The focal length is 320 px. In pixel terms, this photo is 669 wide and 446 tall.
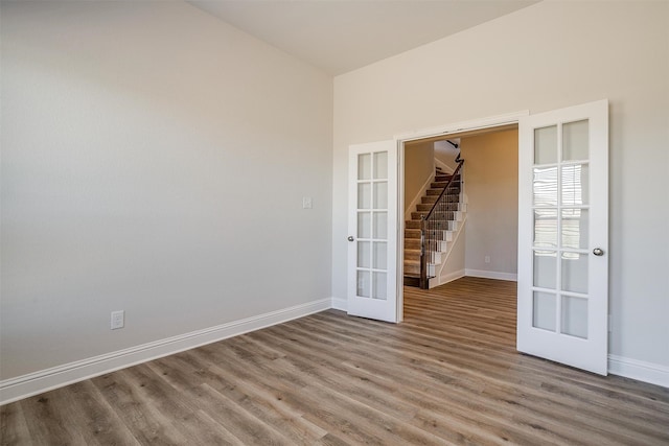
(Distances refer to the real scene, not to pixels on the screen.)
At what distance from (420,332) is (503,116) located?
7.36ft

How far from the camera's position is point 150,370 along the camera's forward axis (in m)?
2.49

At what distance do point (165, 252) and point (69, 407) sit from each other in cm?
119

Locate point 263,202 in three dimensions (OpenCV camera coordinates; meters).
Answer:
(-0.76, -0.23, 3.50)

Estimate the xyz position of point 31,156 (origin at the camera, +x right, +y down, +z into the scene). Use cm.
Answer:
(-197, -44, 212)

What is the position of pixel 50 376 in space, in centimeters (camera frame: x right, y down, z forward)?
(-192, 104, 220)

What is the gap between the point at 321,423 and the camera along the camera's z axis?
6.01 feet

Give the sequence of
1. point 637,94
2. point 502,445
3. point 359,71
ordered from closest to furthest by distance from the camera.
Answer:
point 502,445
point 637,94
point 359,71

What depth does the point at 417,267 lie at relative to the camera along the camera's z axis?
5652 millimetres

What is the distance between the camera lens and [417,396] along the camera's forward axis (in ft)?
6.91

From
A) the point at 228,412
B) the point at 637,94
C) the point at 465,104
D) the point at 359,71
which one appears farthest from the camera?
the point at 359,71

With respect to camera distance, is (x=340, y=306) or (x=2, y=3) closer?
(x=2, y=3)

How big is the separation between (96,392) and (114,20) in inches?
105

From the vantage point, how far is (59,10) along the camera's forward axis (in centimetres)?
221

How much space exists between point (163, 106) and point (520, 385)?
11.4 ft

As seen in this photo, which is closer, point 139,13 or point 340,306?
point 139,13

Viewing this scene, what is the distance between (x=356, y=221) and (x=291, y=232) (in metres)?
0.81

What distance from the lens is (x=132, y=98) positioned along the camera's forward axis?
255 centimetres

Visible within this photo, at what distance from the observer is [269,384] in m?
2.26

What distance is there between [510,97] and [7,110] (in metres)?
3.79

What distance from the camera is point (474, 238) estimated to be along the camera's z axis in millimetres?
6809

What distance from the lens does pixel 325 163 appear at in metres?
4.24

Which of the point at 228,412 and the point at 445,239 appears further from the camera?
the point at 445,239
